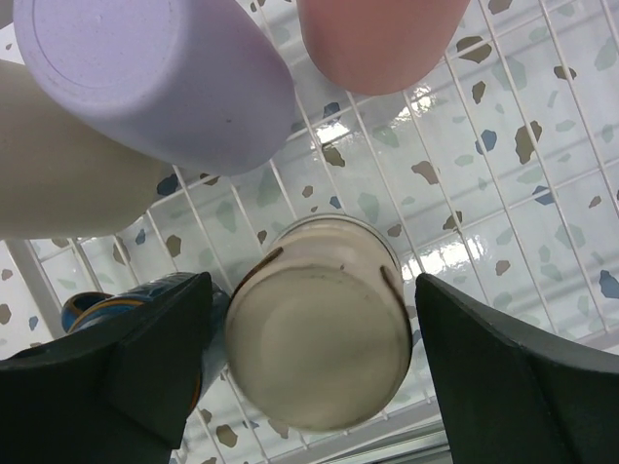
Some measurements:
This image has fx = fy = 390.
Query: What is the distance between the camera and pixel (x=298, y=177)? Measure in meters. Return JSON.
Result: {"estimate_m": 0.256}
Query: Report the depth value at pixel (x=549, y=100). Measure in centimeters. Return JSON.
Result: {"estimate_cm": 23.5}
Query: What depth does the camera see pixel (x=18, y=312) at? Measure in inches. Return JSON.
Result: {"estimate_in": 11.3}
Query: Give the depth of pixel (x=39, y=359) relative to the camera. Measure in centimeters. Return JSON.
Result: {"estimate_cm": 7.0}
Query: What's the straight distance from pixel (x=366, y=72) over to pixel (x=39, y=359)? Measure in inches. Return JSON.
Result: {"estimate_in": 6.3}
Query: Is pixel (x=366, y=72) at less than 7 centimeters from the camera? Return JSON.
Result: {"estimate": false}
